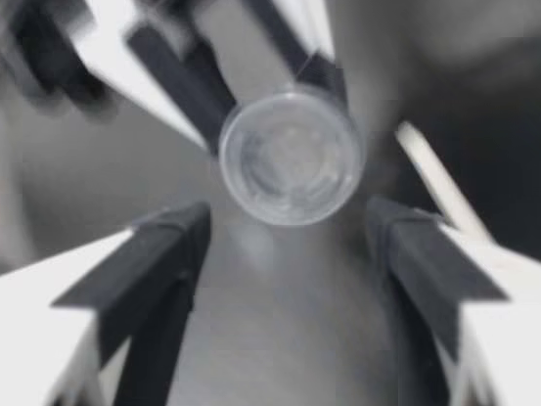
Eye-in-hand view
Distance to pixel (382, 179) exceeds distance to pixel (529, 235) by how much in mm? 52
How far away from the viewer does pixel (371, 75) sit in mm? 337
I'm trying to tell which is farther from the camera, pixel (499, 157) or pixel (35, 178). pixel (35, 178)
